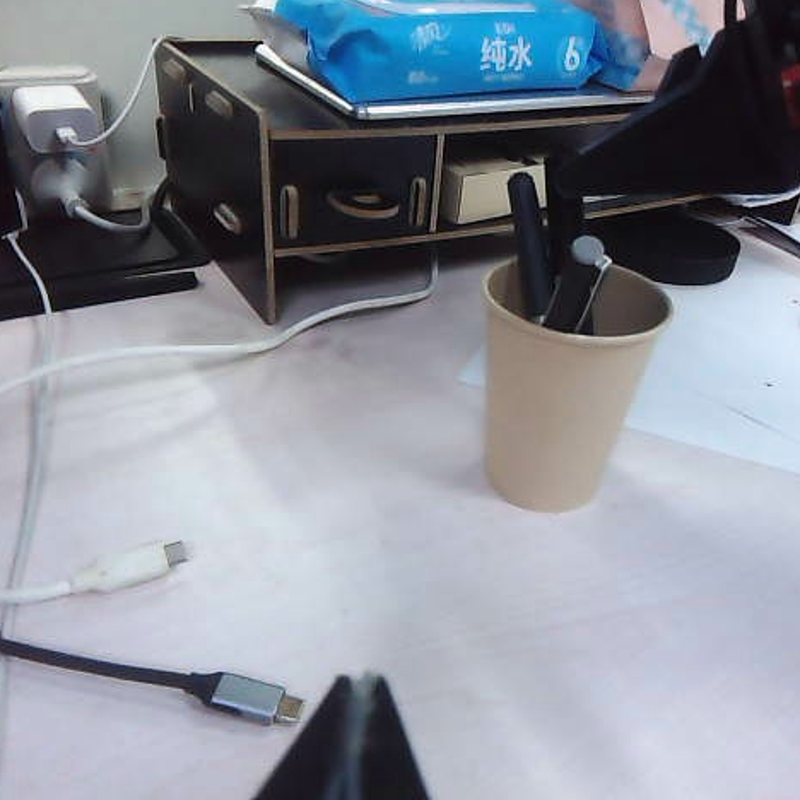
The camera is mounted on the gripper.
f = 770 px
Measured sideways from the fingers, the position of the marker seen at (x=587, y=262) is 5.6 centimeters right.
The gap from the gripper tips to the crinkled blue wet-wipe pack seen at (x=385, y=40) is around 38.6 centimeters.
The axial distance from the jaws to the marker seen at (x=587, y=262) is 18.1 centimeters.
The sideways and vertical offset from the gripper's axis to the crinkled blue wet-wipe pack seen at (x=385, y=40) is 2.3 centimeters left and 4.3 centimeters up.
